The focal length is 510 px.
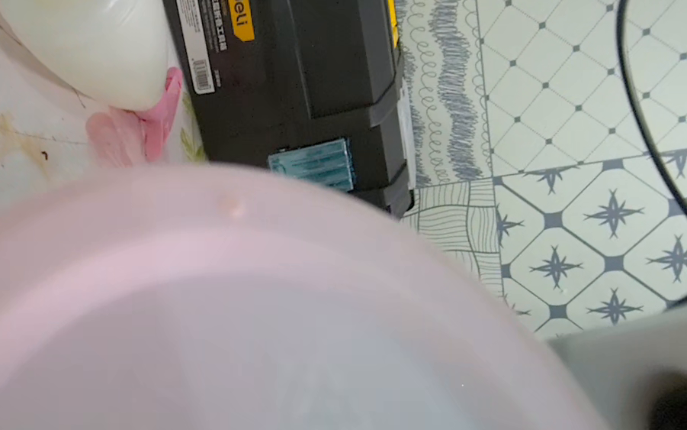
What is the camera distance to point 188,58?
471 millimetres

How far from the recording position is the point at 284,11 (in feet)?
1.453

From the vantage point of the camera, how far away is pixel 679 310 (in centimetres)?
8.4

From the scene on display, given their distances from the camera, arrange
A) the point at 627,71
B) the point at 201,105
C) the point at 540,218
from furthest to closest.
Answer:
the point at 540,218
the point at 627,71
the point at 201,105

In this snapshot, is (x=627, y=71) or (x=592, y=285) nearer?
(x=627, y=71)

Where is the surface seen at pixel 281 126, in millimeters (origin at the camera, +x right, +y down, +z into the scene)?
(-60, -76, 479)

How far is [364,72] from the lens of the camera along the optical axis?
45.9 cm

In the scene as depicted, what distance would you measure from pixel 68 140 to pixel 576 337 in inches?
12.00

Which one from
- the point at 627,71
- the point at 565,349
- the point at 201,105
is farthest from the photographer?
the point at 627,71

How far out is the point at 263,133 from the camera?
48.4cm

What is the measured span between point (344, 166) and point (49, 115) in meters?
0.263

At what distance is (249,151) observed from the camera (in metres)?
0.494

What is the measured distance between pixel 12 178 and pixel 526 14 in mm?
553

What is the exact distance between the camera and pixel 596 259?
2.352ft

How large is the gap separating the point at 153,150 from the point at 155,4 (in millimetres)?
136

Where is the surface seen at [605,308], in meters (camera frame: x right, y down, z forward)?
(0.300, 0.110, 0.736)

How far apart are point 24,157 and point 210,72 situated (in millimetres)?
234

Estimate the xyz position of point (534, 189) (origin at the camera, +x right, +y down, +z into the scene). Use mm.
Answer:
(208, -25, 697)

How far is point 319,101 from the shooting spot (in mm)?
469

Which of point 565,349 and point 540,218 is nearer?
point 565,349

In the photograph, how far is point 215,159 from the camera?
19.88 inches

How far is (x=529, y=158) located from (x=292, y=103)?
33.0cm
